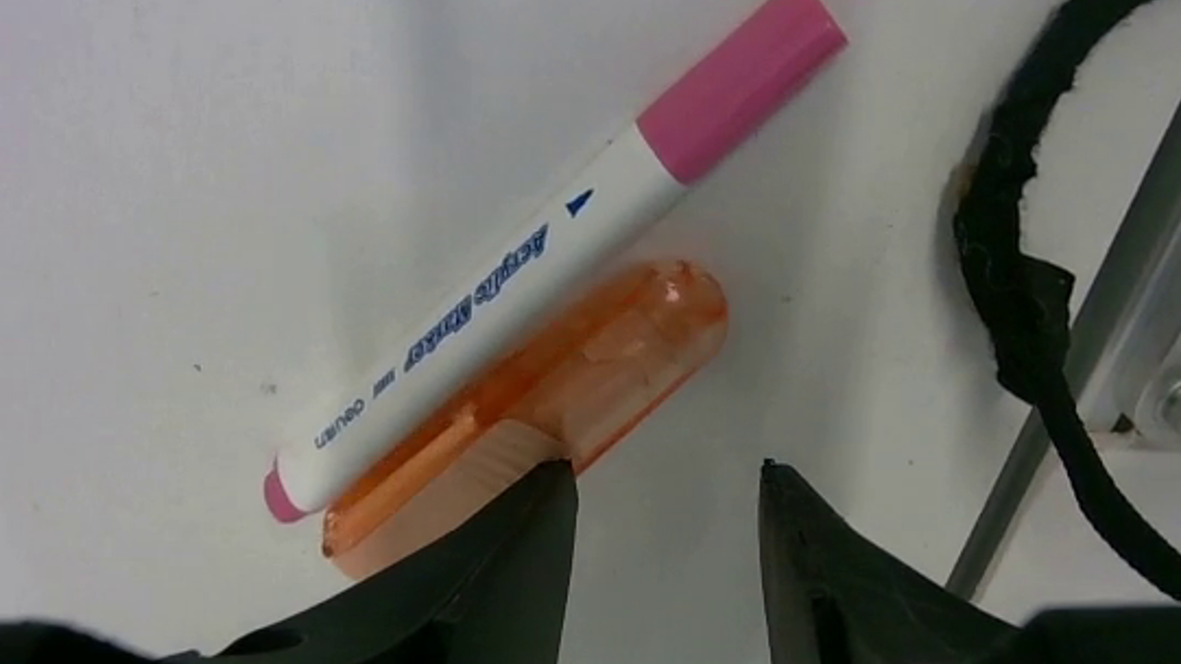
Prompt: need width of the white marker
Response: roughly 0.5 in

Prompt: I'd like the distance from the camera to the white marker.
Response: About 4.7 in.

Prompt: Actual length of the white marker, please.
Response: 4.8 in or so.

